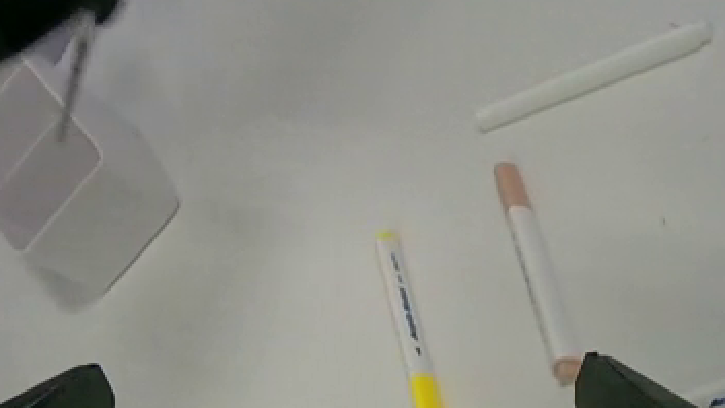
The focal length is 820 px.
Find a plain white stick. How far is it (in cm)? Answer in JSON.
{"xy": [594, 79], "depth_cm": 40.3}
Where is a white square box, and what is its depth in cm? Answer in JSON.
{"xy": [48, 174], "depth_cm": 56.2}
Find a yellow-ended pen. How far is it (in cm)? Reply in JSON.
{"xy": [412, 334], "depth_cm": 40.3}
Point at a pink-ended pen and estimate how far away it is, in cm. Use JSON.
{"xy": [536, 273], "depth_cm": 37.1}
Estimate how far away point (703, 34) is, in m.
0.378
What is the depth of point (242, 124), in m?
0.575
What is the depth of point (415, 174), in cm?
45.3
